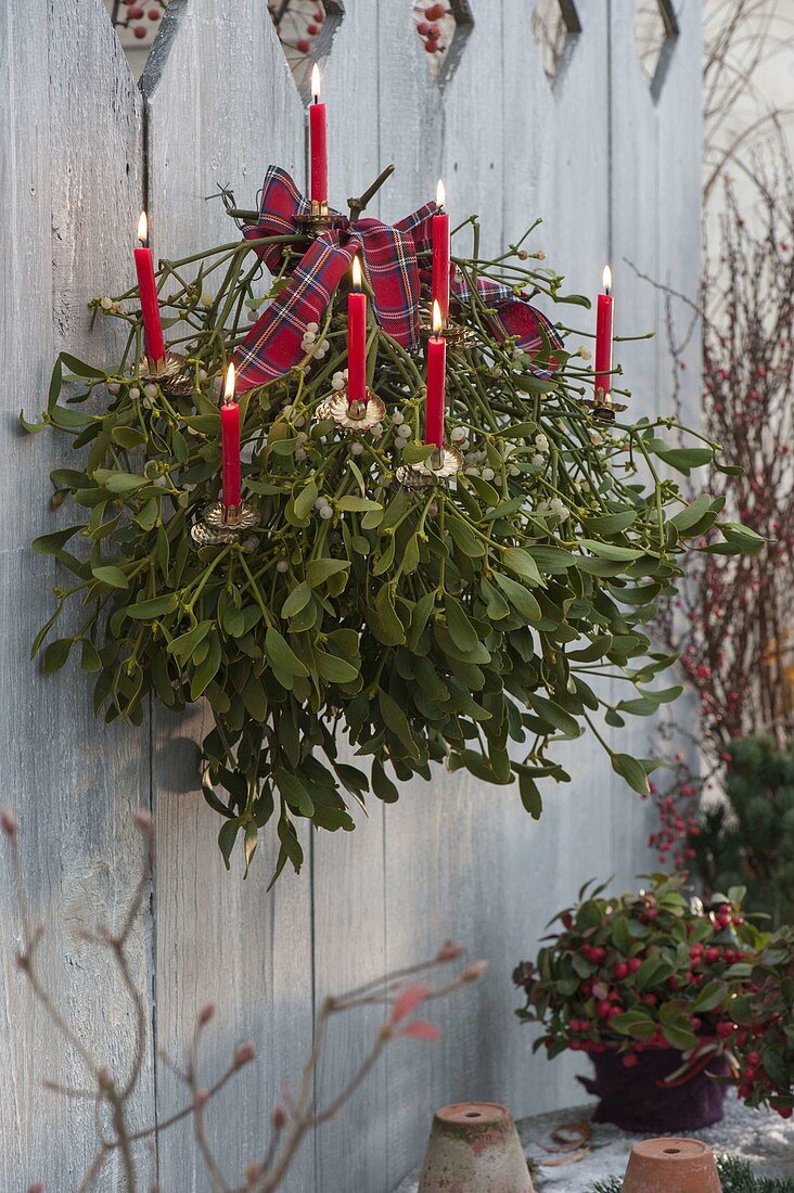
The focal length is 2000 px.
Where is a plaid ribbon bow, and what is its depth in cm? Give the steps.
Pixel: (381, 276)
Opposite edges: (269, 269), (548, 321)
Size in the image = sqrt((548 - 269)^2 + (321 - 269)^2) = 284 px
Actual size: about 21.0 cm
Depth = focal length * actual size / size in the image = 2000 * 21.0 / 284 = 147.9 cm
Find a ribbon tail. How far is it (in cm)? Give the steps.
Pixel: (292, 315)
Opposite edges: (239, 392), (351, 242)
Size in the image = sqrt((351 - 239)^2 + (392 - 242)^2) = 187 px
Actual size: about 13.3 cm
Depth = focal length * actual size / size in the image = 2000 * 13.3 / 187 = 142.2 cm
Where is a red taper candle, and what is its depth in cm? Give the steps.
Pixel: (149, 296)
Opposite edges: (141, 212), (155, 367)
Size in the image = sqrt((155 - 141)^2 + (367 - 212)^2) = 156 px
Actual size: about 11.2 cm
Depth = focal length * actual size / size in the image = 2000 * 11.2 / 156 = 143.6 cm
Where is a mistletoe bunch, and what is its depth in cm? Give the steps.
Pixel: (365, 551)
Opposite edges: (54, 503), (753, 546)
Size in the image = sqrt((753 - 54)^2 + (546 - 503)^2) = 700 px
Actual size: about 50.7 cm
Depth = focal length * actual size / size in the image = 2000 * 50.7 / 700 = 144.9 cm
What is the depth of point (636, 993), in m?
1.970
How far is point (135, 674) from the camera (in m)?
1.464
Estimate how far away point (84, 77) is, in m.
1.513
